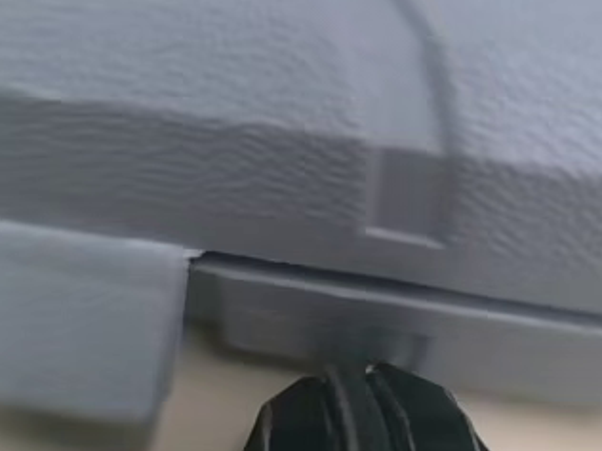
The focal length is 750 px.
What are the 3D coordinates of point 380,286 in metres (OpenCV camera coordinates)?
(0.008, 0.007, 0.080)

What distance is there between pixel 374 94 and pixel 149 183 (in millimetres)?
23

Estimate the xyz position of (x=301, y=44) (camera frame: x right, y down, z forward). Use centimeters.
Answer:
(0.0, -1.7, 7.2)

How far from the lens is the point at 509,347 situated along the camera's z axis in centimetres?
8.4

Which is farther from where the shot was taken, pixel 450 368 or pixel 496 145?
pixel 450 368

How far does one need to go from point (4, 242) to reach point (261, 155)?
0.030m

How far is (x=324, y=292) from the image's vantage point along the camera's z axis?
0.080 meters

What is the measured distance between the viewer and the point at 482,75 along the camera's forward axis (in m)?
0.070

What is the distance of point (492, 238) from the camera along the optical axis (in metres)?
0.073

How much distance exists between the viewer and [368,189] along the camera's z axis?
0.233 feet

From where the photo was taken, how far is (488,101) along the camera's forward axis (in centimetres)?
6.9

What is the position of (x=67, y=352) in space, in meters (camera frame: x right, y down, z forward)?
(-0.024, 0.013, 0.076)

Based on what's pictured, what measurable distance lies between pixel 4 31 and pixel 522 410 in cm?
7.3

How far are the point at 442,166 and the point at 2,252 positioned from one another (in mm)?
46

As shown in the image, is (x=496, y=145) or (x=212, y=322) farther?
(x=212, y=322)

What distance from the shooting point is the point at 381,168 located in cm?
6.9

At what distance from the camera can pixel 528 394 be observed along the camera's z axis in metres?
0.091

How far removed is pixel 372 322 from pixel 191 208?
0.024m

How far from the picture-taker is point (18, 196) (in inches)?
3.05

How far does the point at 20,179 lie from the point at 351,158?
3.4cm
